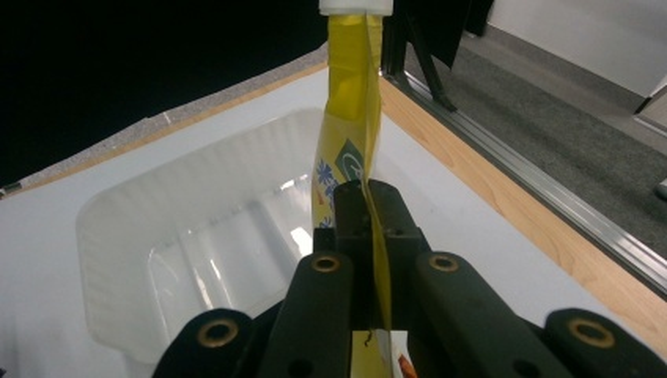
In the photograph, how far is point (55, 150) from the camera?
1.12 m

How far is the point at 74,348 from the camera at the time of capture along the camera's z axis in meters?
0.30

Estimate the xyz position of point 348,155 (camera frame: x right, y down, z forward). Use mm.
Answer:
(6, -13, 133)

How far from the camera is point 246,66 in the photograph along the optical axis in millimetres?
1304

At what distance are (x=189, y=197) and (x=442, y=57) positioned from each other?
1.26 m

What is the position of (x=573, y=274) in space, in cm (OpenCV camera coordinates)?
(23.5, 8.4, 33.2)

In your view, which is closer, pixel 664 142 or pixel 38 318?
pixel 38 318

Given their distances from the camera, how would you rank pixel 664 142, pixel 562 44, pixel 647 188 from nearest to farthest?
1. pixel 647 188
2. pixel 664 142
3. pixel 562 44

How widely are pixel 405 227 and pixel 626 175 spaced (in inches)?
56.35

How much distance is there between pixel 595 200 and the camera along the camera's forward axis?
1.09 metres

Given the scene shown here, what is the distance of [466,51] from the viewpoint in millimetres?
1619

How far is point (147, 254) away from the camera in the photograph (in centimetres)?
34.6

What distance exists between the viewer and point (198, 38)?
113.4cm

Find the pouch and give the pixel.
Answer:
(346, 142)

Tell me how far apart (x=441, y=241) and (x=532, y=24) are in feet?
4.96

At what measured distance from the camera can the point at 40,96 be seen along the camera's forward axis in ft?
3.25

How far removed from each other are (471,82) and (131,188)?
148.3cm

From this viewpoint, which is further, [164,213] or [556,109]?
[556,109]
